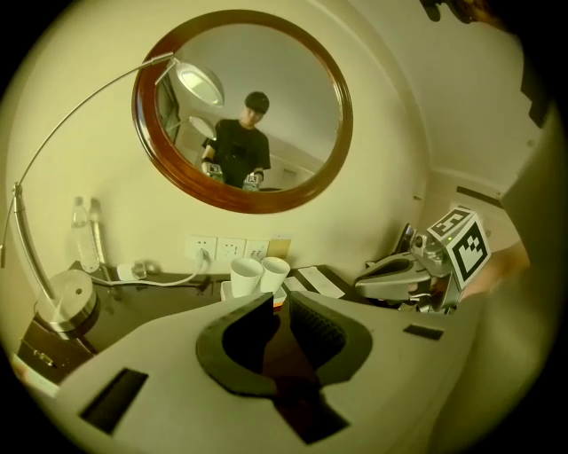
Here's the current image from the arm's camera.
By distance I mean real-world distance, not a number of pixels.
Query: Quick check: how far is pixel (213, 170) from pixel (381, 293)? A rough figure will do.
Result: 0.44 metres
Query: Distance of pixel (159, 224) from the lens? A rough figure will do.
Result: 0.30 metres
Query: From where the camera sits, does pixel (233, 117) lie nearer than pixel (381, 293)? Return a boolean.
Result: false
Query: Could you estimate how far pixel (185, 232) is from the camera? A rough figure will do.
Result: 0.35 metres
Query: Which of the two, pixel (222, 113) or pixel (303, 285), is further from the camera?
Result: pixel (303, 285)
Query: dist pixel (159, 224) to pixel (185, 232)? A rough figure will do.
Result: 0.08 metres
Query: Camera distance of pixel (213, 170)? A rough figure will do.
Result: 0.33 metres
